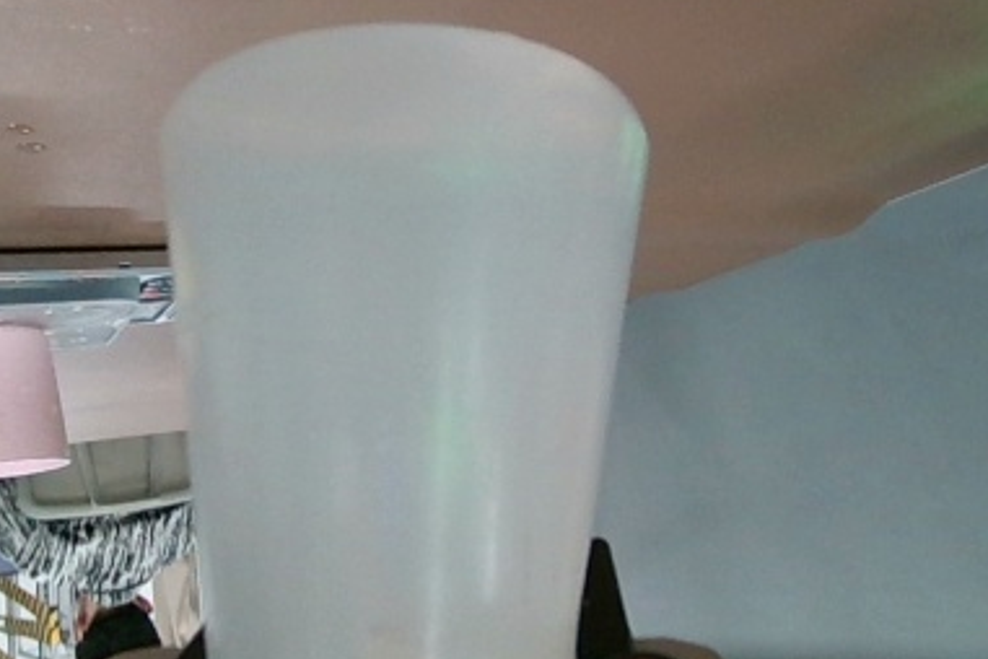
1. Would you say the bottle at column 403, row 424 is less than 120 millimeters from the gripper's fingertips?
Yep.
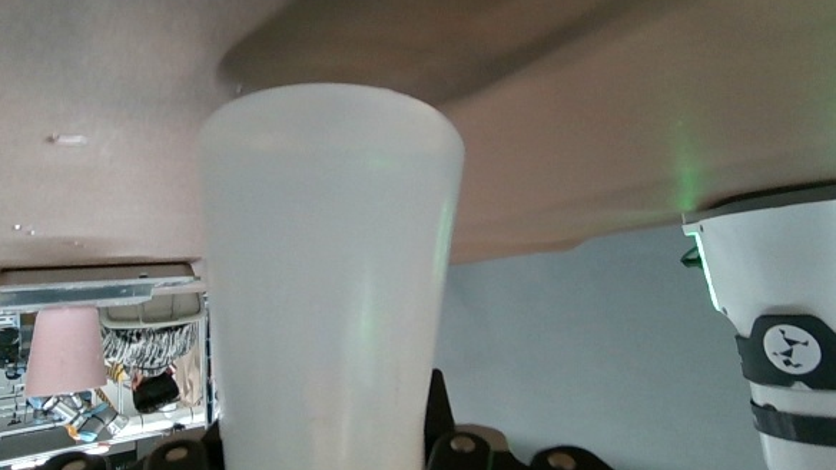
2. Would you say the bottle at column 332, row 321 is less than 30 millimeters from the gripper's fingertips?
Nope.
